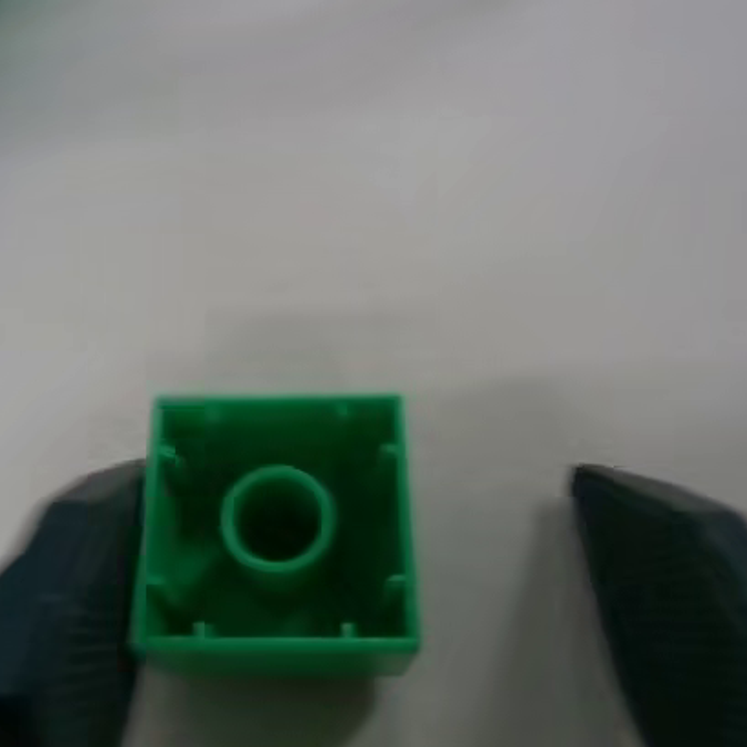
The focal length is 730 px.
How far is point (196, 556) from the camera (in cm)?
9.7
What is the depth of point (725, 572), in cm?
6.9
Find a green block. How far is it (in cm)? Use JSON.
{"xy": [282, 583], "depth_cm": 9.1}
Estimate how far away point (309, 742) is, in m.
0.097
